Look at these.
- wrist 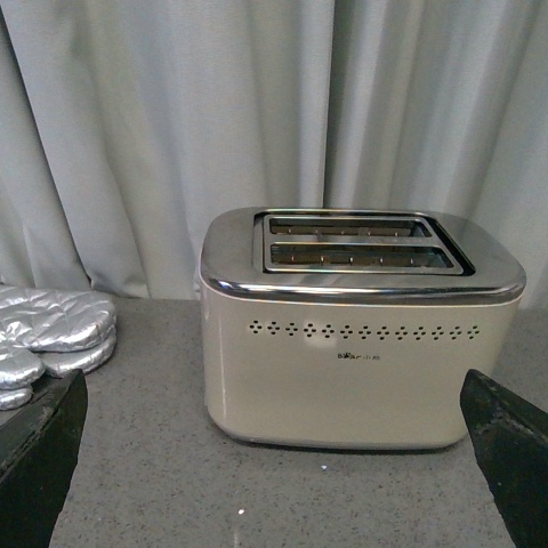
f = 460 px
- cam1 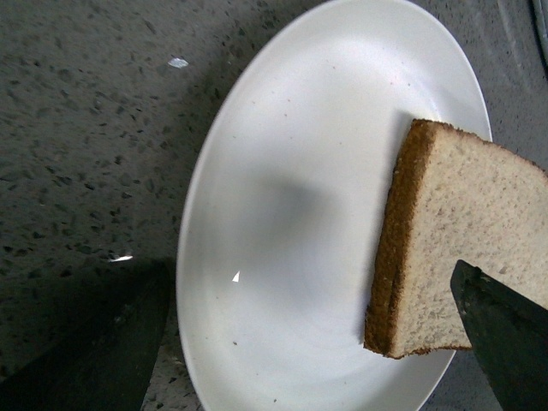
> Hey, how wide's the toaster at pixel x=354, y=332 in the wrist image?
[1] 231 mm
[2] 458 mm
[1]
